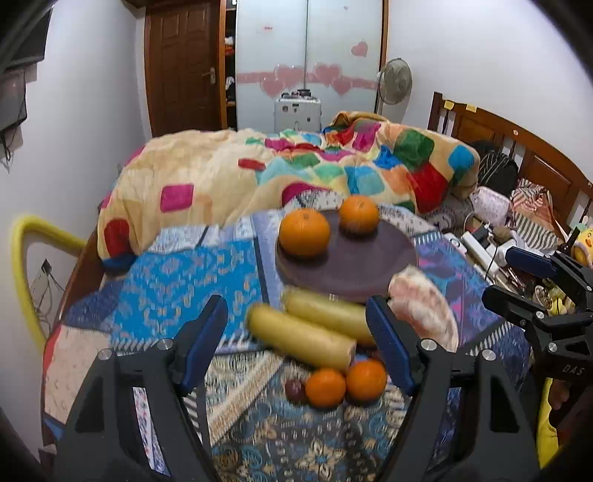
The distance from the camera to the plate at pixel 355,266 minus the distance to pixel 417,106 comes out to -119.6 cm.
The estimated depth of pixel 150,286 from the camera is 26.0 cm.
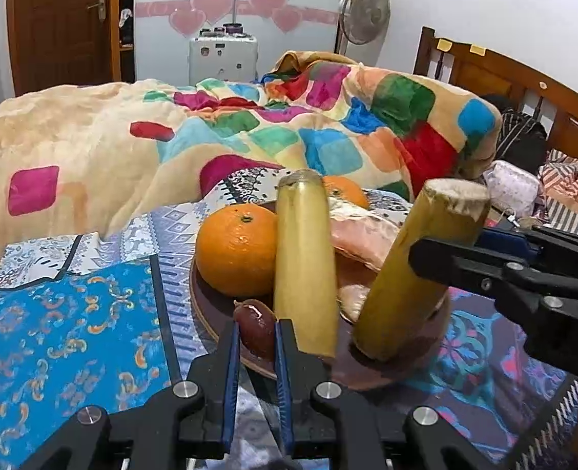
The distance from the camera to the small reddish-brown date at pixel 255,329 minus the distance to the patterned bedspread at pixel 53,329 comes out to -5.4 cm.
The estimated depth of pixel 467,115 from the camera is 55.4 cm.
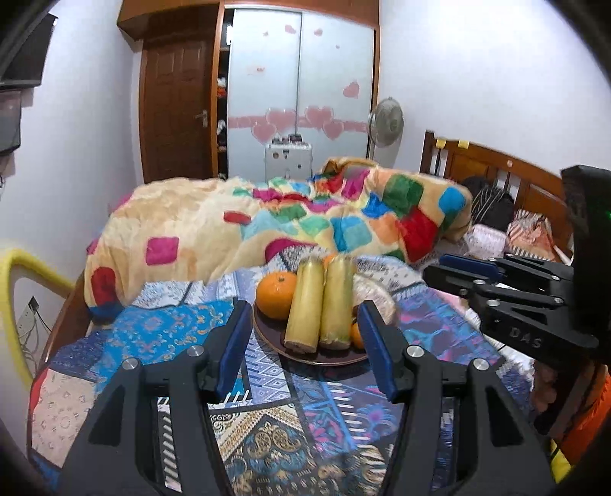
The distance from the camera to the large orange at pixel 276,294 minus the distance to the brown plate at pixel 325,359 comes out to 4.3 cm.
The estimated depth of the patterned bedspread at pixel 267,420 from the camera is 17.9 cm.
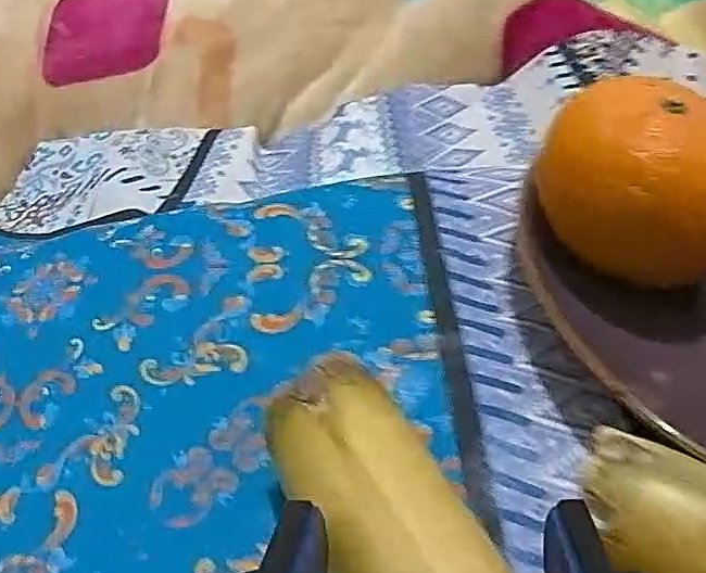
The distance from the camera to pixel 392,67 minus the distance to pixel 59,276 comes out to 16.1 cm.
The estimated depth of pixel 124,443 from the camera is 17.1 cm.
